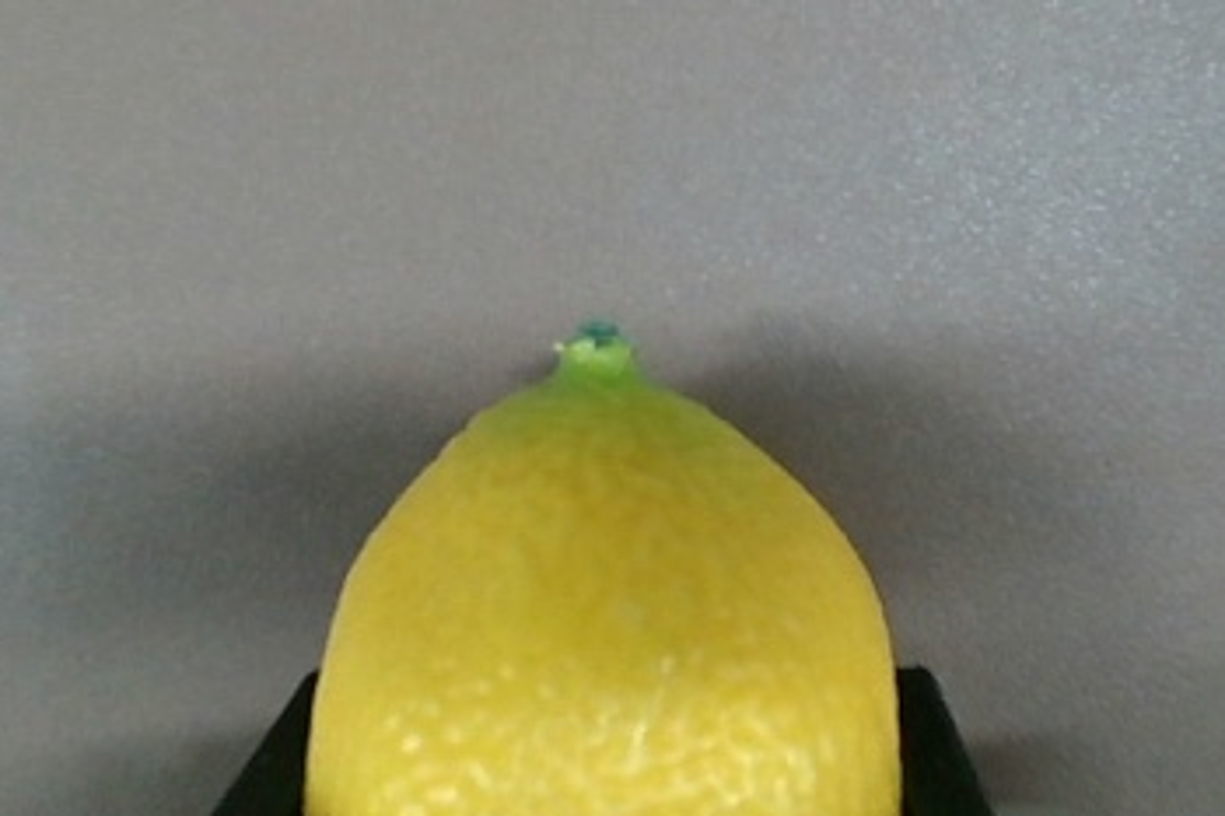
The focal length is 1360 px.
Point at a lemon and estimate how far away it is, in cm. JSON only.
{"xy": [607, 740], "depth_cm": 12.1}
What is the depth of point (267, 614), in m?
0.171
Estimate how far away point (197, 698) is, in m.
0.171
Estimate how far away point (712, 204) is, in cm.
16.9
